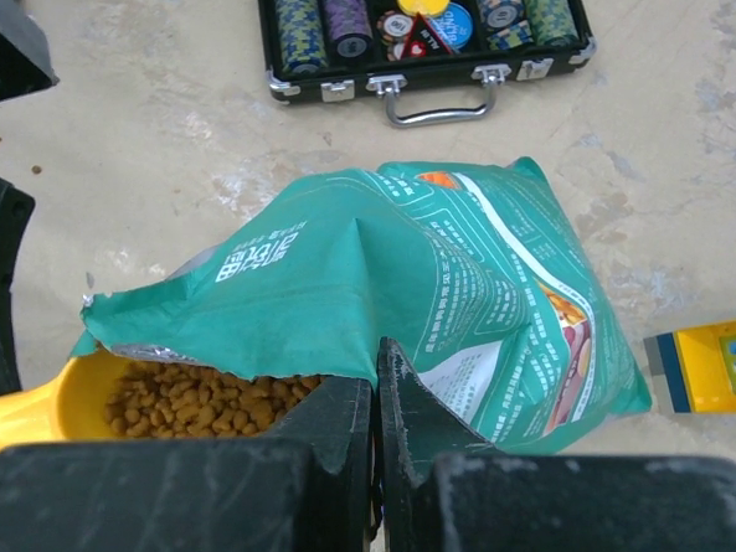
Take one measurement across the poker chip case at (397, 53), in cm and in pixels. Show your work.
True span ≈ 29.6 cm
Edges: (264, 53), (592, 53)
Apparent span = 592 - 264 = 328 px
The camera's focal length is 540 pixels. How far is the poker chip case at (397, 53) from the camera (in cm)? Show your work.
Distance = focal length · true span / apparent span = 540 · 29.6 / 328 = 48.7 cm
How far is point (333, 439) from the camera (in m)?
0.082
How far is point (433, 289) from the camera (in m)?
0.153
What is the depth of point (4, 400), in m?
0.184
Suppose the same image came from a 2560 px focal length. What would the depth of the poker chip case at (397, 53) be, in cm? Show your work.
Distance = focal length · true span / apparent span = 2560 · 29.6 / 328 = 231.0 cm
